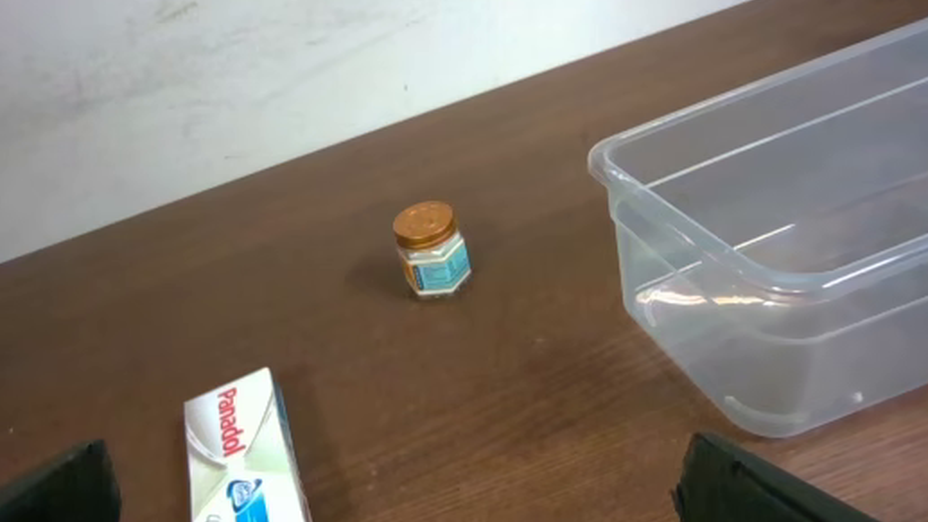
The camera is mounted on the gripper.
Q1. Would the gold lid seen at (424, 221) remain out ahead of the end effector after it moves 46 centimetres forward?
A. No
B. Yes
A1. A

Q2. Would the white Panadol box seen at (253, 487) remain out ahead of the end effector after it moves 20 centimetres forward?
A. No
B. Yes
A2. A

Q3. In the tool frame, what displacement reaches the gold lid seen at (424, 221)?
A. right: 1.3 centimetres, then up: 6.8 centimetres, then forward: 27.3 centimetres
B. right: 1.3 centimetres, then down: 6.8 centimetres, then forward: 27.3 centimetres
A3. B

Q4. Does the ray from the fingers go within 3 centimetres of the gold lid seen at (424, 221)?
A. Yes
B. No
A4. B

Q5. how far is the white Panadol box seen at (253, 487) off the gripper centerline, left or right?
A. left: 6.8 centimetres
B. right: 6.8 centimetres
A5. A

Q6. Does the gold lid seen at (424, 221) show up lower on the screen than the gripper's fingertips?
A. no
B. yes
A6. A

